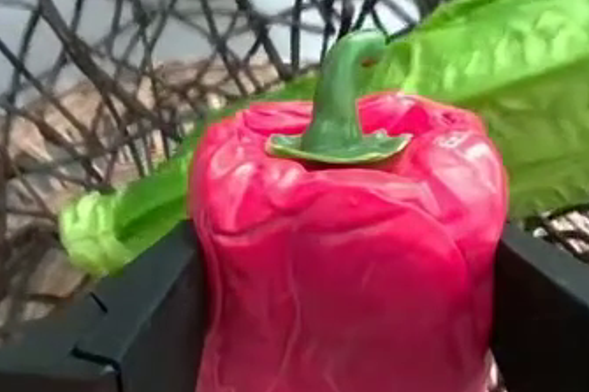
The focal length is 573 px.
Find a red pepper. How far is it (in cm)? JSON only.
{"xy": [347, 273], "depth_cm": 8.6}
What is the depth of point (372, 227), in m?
0.084
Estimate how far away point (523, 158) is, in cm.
12.6
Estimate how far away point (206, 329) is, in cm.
9.3
